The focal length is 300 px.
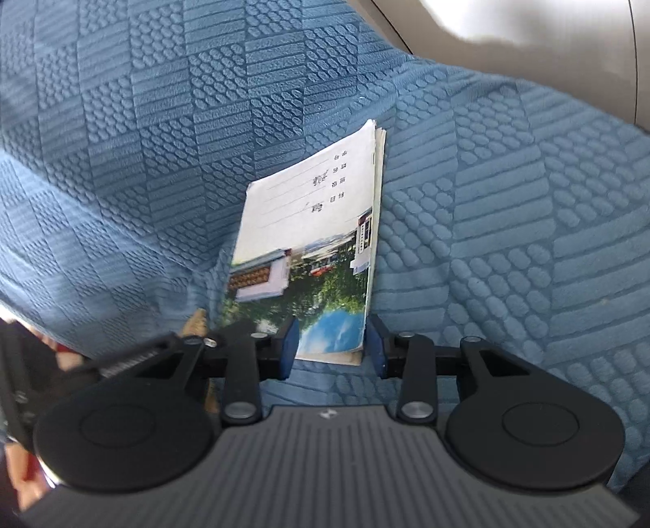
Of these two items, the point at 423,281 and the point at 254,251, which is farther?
the point at 254,251

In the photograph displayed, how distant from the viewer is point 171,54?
217mm

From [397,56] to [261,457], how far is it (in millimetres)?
312

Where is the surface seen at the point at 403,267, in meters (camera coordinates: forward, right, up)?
(0.160, 0.040, -0.009)

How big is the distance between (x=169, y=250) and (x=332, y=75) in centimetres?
29.1

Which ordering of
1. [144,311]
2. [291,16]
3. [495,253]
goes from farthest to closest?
1. [144,311]
2. [291,16]
3. [495,253]

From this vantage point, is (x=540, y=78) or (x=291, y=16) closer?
(x=291, y=16)

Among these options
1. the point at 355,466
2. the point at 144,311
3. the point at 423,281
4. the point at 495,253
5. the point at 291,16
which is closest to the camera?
the point at 355,466

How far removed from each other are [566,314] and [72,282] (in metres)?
0.58

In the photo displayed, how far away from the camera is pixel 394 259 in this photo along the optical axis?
6.55 inches

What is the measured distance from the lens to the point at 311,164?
0.862 feet

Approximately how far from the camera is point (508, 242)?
4.87 inches

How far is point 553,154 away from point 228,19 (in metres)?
0.29

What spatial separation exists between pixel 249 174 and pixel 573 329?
1.083 ft

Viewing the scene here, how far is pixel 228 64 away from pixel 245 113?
0.06 meters

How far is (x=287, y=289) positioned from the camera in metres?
0.22

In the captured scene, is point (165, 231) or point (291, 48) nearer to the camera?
point (291, 48)

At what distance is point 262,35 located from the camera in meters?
0.24

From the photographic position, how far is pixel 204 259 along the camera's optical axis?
0.35 meters

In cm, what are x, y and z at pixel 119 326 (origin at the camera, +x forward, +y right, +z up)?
(43.7, -38.2, -13.8)

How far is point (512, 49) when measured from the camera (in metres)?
0.26

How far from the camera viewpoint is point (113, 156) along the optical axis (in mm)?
248

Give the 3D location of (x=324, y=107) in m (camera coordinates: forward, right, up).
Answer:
(0.288, -0.005, 0.151)
